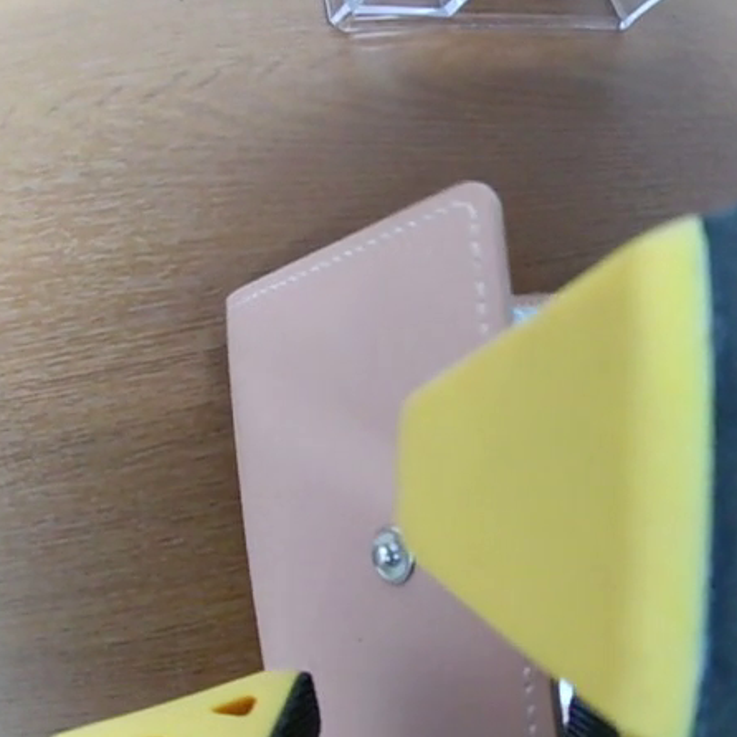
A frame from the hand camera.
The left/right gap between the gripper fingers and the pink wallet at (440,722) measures 0.5 centimeters left.
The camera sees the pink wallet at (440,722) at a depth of 8.9 centimeters.
